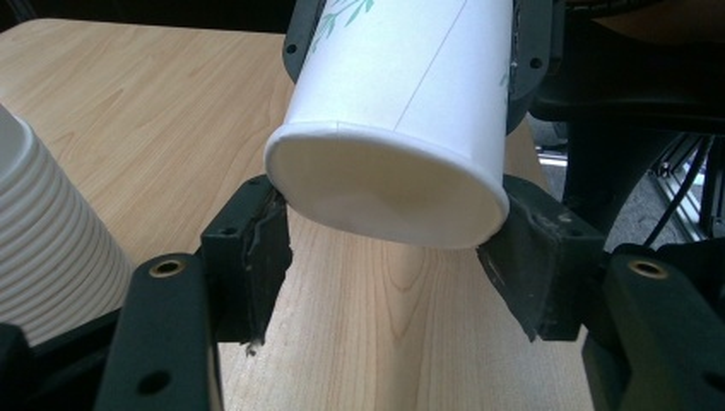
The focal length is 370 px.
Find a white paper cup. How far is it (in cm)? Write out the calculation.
Location: (383, 154)
Edge pixels: (285, 120), (505, 124)
Apparent span = √((505 − 285)² + (124 − 120)²) = 220 px
True span ≈ 4.9 cm
Depth = focal length × true span / apparent span = 370 × 4.9 / 220 = 8.2 cm
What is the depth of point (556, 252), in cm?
7.5
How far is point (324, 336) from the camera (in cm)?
18.9
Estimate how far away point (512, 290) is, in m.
0.091
